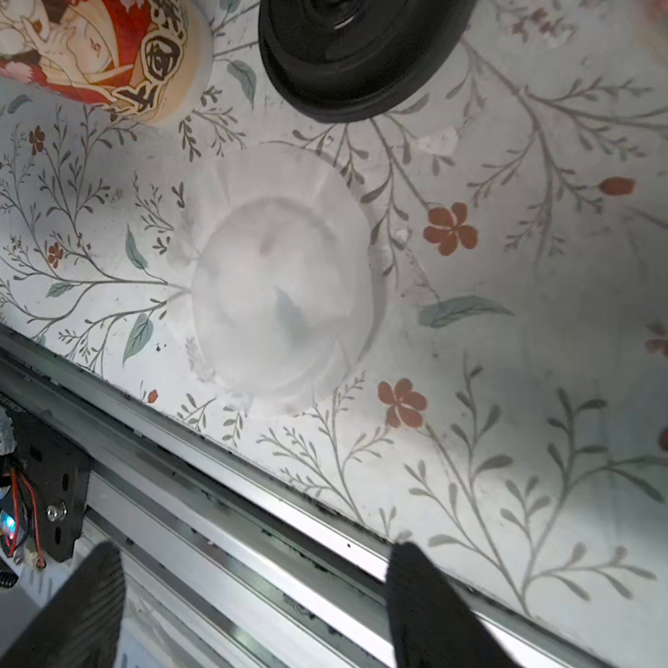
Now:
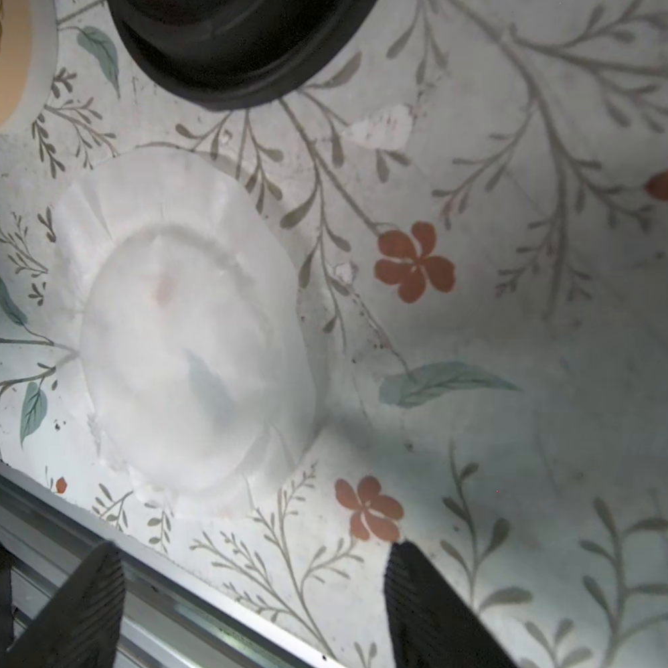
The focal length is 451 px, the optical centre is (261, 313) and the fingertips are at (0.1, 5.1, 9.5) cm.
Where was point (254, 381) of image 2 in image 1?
[327, 311]
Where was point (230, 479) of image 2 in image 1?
[298, 383]
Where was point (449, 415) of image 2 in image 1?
[465, 333]
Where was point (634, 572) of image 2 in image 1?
[580, 439]
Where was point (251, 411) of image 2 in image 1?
[321, 333]
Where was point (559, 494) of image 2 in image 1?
[535, 386]
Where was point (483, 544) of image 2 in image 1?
[481, 425]
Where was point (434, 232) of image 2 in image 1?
[466, 209]
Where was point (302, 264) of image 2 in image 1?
[373, 228]
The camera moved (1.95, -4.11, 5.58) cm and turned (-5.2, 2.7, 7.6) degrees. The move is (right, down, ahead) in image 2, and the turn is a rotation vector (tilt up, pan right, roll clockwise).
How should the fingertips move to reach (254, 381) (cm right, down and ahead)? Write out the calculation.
In image 1: (327, 311)
Lens distortion: small
Without the rotation = (327, 311) rotated by (5.2, -2.7, -7.6) degrees = (302, 263)
Parallax in y = 263 − 381 = -118 px
Pixels from centre = 263 − 313 = -50 px
Depth = (focal length × move down − pixels from centre × move ahead) / parallax = (451 × (-4.11) − (-50) × 5.58) / (-118) = (-1853.61 − (-279)) / (-118) = -1574.61 / (-118) = 13.3 cm
Right of the camera = (x − centre x) × depth / focal length = (254 − 261) × 13.3 / 451 = -0.2 cm
Down from the camera = (y − centre y) × depth / focal length = (381 − 313) × 13.3 / 451 = 2.0 cm
From the fingertips = (right, down, depth) − fingertips = (-0.2, 2.0, 13.3) − (0.1, 5.1, 9.5) = (-0.3, -3.1, 3.8) cm
Between the fingers? no
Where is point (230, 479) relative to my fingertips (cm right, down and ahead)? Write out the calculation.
In image 1: (298, 383)
Lens distortion: small
Without the rotation = (298, 383) rotated by (5.2, -2.7, -7.6) degrees = (283, 337)
Parallax in y = 337 − 479 = -142 px
Pixels from centre = 337 − 313 = 24 px
Depth = (focal length × move down − pixels from centre × move ahead) / parallax = (451 × (-4.11) − 24 × 5.58) / (-142) = (-1853.61 − 133.92) / (-142) = -1987.53 / (-142) = 14.0 cm
Right of the camera ≈ -0.9 cm
Down from the camera ≈ 4.8 cm
From the fingertips = (right, down, depth) − fingertips = (-0.9, 4.8, 14.0) − (0.1, 5.1, 9.5) = (-1.0, -0.3, 4.5) cm
Between the fingers? no
